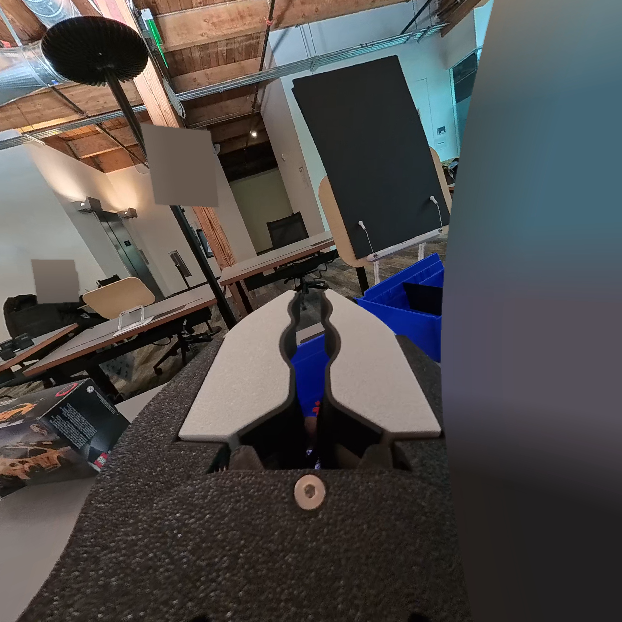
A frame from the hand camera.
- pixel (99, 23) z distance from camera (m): 1.036
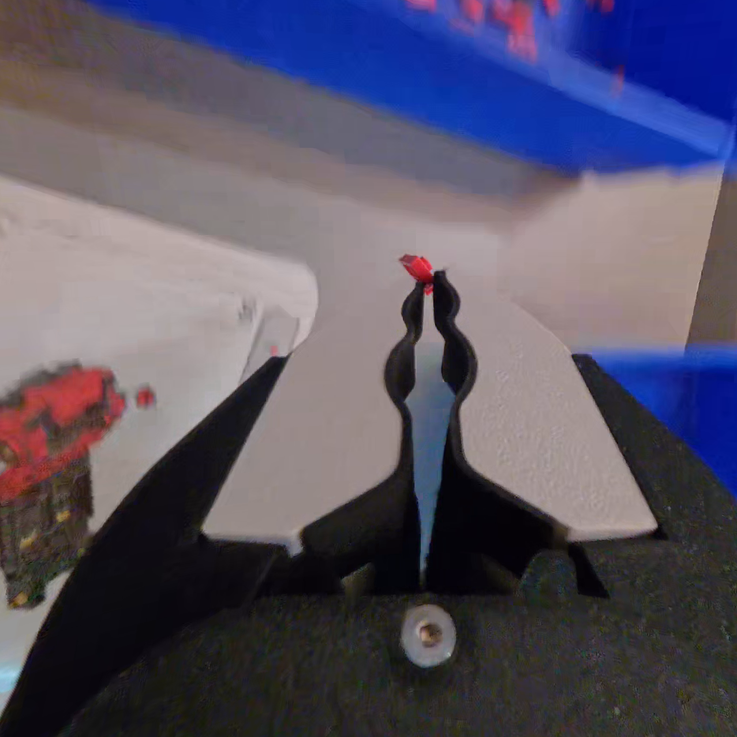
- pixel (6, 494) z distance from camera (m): 0.207
